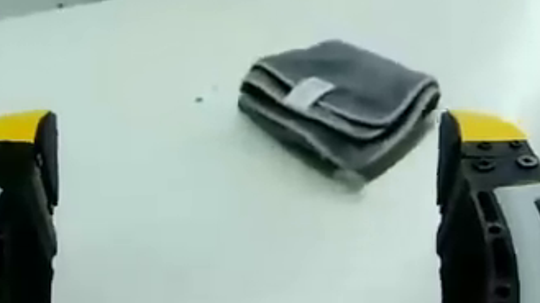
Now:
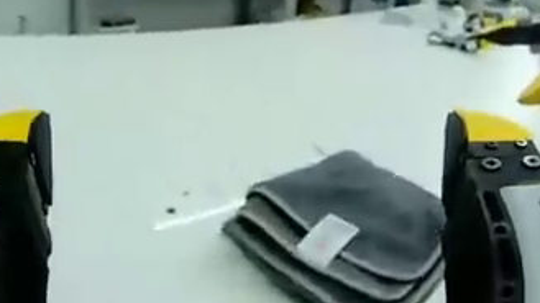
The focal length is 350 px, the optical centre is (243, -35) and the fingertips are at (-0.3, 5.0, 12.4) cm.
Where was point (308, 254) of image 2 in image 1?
[293, 102]
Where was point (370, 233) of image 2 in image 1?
[346, 89]
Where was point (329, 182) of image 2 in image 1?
[313, 56]
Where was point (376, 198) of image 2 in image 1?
[355, 69]
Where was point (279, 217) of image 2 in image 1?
[273, 79]
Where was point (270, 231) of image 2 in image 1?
[266, 90]
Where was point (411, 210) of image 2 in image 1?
[383, 75]
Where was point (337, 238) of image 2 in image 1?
[315, 91]
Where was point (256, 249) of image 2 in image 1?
[258, 108]
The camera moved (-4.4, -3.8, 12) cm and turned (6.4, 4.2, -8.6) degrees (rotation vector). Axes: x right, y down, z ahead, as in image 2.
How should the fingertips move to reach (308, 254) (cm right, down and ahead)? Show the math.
Match in image 1: (293, 102)
Lens distortion: too large to triangulate
Estimated depth: about 18.6 cm
Right of the camera: about 4.8 cm
Down from the camera: about 21.2 cm
From the fingertips = (right, down, depth) - fingertips = (4.8, 21.2, 18.6) - (-0.3, 5.0, 12.4) = (5.1, 16.2, 6.2) cm
Between the fingers? no
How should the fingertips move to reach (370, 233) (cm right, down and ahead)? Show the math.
Match in image 1: (346, 89)
Lens distortion: too large to triangulate
Estimated depth: about 20.5 cm
Right of the camera: about 10.2 cm
Down from the camera: about 21.6 cm
From the fingertips = (right, down, depth) - fingertips = (10.2, 21.6, 20.5) - (-0.3, 5.0, 12.4) = (10.5, 16.6, 8.1) cm
Between the fingers? no
